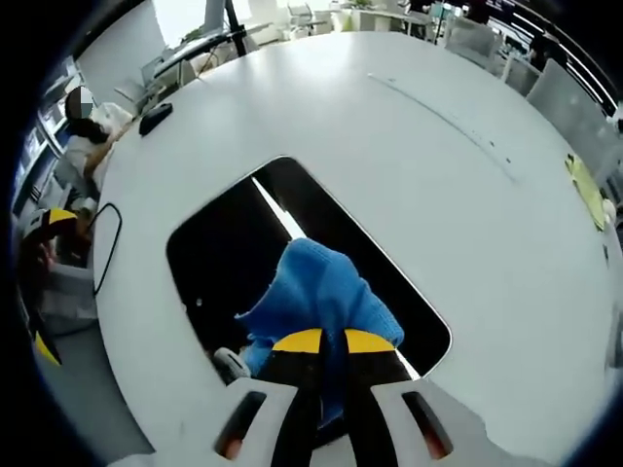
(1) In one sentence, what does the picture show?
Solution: A gripper holds a blue cloth against a shiny black rectangular panel on a white table in an office-like room.
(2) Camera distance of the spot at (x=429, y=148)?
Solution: 19.4 cm
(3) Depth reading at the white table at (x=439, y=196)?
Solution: 16.8 cm
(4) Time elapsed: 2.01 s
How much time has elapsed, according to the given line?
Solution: The time elapsed is 2.01 s.
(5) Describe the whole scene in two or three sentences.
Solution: A gripper with black and yellow fingertips holds a blue cloth over a dark, glossy rectangular panel lying on a white table. A yellow cloth-like item lies at the table's right edge, and a person sits at the left side. Chairs and other desks fill the background of what looks like an office or lab.
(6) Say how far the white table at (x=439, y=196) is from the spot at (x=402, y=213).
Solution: 4.6 cm
